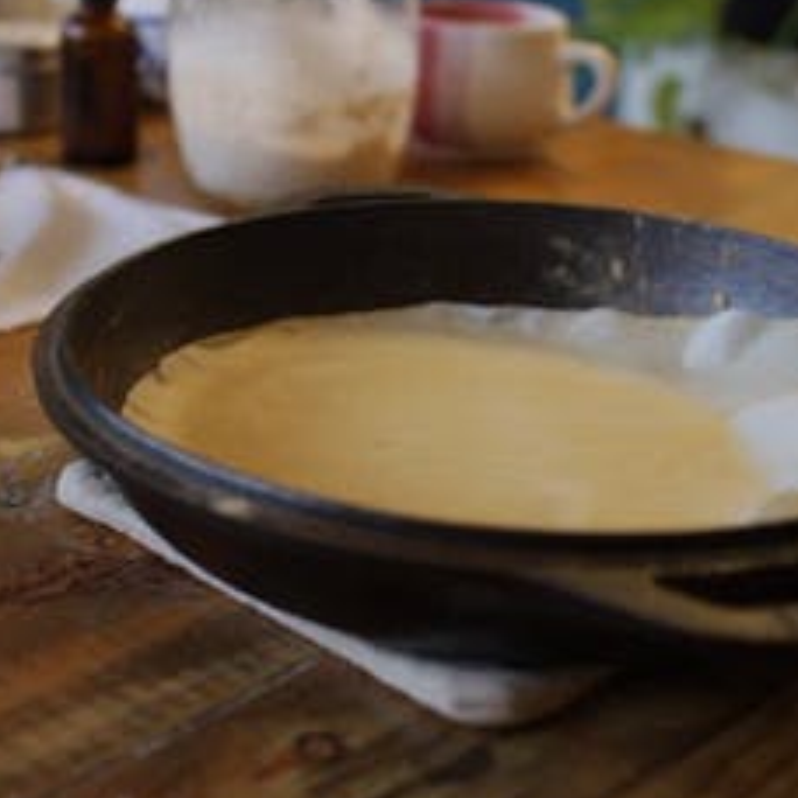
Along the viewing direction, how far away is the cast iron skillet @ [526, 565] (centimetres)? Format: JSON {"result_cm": 70.8}
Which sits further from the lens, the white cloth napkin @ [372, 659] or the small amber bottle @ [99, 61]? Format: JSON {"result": "small amber bottle"}
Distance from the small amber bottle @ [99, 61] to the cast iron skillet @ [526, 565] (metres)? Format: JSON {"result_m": 0.543}
